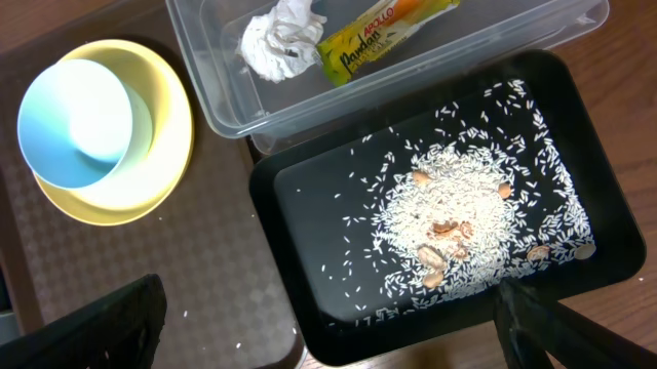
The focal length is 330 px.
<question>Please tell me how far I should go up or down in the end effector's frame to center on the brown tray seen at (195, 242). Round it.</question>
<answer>5 inches down</answer>
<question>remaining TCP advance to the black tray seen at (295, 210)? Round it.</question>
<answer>8 inches</answer>
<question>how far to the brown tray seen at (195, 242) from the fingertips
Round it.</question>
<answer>11 inches</answer>
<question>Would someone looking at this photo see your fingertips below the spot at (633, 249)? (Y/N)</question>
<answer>Y</answer>
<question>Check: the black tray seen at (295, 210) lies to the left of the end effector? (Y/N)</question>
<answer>Y</answer>
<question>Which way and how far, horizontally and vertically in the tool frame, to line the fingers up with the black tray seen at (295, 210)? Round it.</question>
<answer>1 inch to the left; 3 inches down</answer>
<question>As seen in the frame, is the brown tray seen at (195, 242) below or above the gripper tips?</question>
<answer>above</answer>
